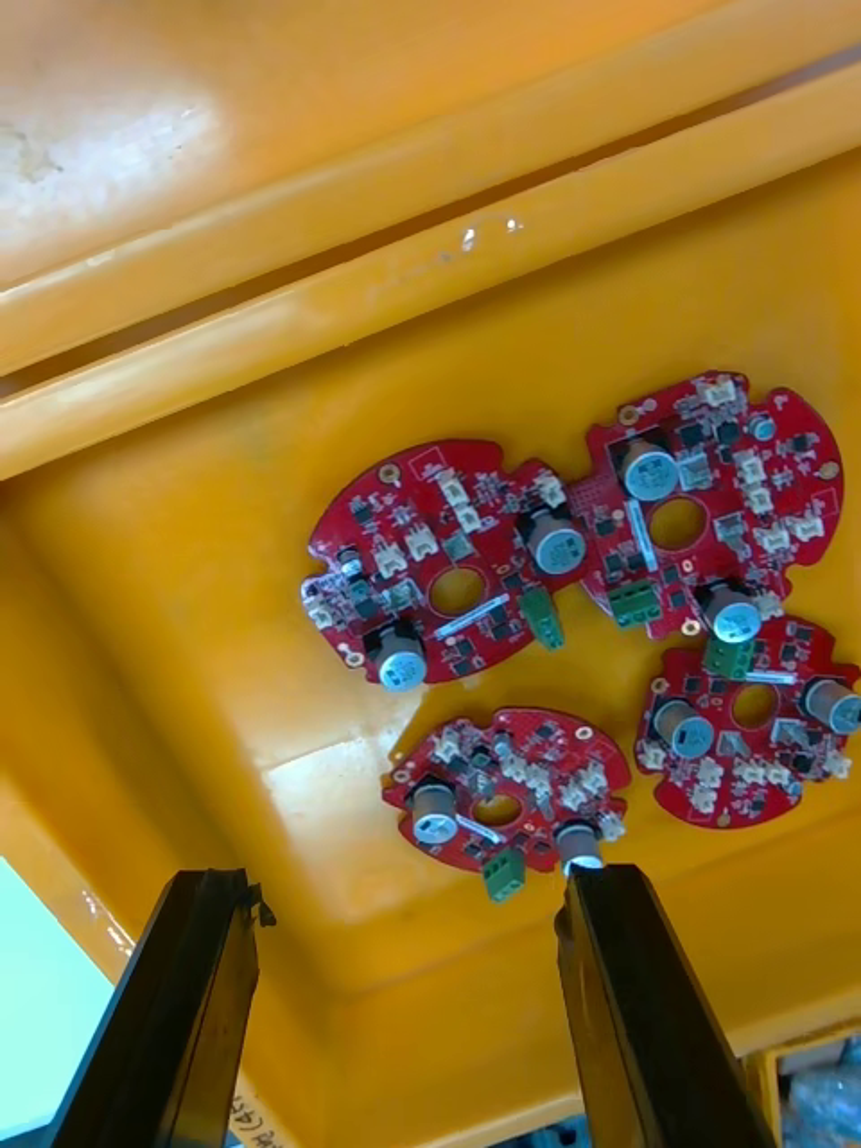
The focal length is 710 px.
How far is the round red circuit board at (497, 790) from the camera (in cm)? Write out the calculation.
Physical span ~ 9.0 cm
Edges: (382, 790), (617, 790)
Span in the image = 617 - 382 = 235 px
Depth = focal length * physical span / span in the image = 710 * 9.0 / 235 = 27.2 cm
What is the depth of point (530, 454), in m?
0.225
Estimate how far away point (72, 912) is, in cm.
20.0
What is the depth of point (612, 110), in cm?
13.5
